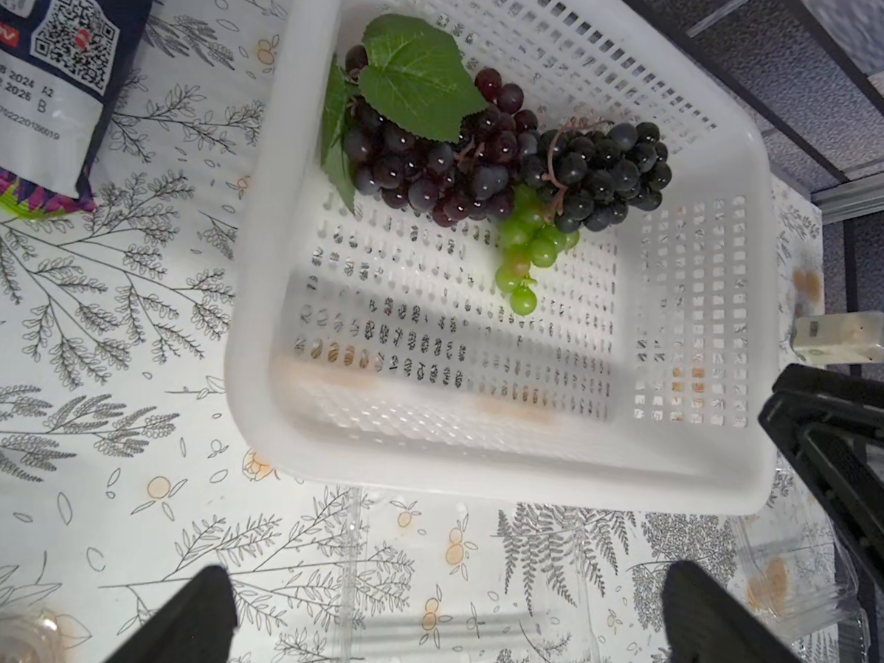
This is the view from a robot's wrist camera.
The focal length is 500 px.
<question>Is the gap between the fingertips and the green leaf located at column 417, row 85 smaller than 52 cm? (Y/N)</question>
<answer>Y</answer>
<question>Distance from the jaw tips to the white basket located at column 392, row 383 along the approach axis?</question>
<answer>18.3 cm in the pointing direction.</answer>
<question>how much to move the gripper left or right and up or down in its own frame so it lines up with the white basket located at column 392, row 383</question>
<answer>It's 2.9 cm left and 8.7 cm down.</answer>
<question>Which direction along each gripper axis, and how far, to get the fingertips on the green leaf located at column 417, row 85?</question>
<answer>It's 1.3 cm left, 6.5 cm up and 22.1 cm forward.</answer>
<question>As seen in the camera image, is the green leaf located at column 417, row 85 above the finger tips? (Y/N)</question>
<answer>Y.</answer>
